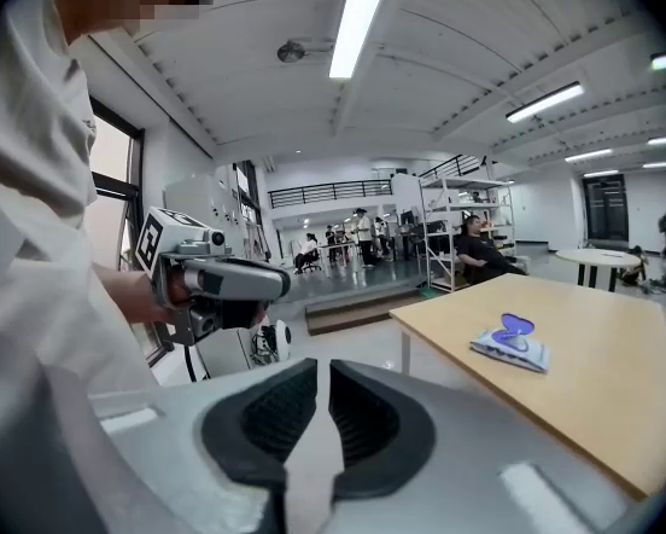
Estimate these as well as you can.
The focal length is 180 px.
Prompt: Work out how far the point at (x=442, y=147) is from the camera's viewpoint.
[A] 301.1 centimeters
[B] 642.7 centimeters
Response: [A]

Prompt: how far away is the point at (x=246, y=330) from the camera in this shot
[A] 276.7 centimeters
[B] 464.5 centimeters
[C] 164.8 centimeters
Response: [C]

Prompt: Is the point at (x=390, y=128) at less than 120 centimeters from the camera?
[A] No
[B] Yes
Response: [A]

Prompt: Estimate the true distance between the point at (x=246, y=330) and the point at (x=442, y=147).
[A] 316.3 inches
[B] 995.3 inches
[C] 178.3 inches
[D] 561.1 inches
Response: [C]

